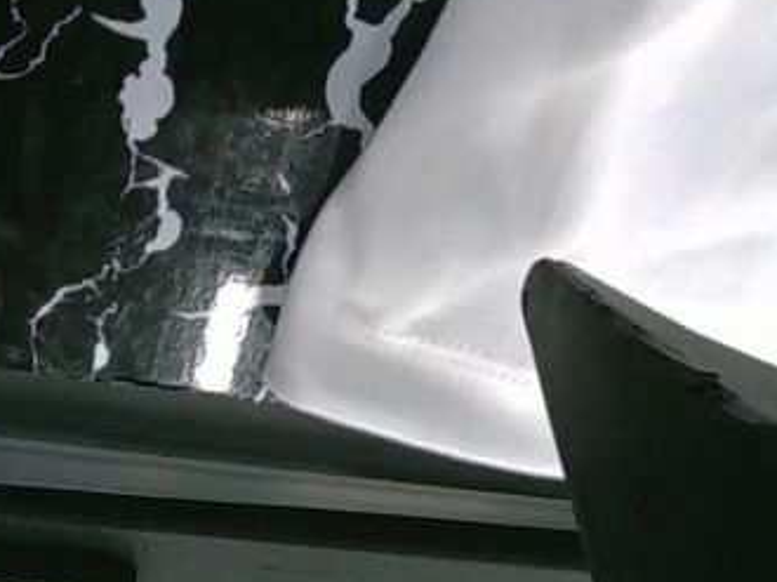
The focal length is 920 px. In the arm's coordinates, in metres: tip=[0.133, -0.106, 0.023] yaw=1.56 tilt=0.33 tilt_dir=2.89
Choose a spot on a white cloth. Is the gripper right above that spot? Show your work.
White cloth: at (719, 78)
Where the gripper would land: (256, 226)
Gap right in the image ≈ 0.071 m
Gap up in the image ≈ 0.034 m
Image right, in the arm's axes = (cos(yaw), sin(yaw)) = (cos(1.56), sin(1.56)) = (0.011, 1.000)
Image up, in the arm's axes = (-sin(yaw), cos(yaw)) = (-1.000, 0.011)
Move = gap right × image right + gap up × image up = 0.071 × (0.011, 1.000) + 0.034 × (-1.000, 0.011) = (-0.033, 0.071) m
Target = tip + move = (0.133, -0.106) + (-0.033, 0.071) = (0.100, -0.035) m
Length of the move = √((-0.033)² + 0.071²) = 0.078 m
Lined up (within 0.02 m)? 0.078 ≥ 0.02, so no
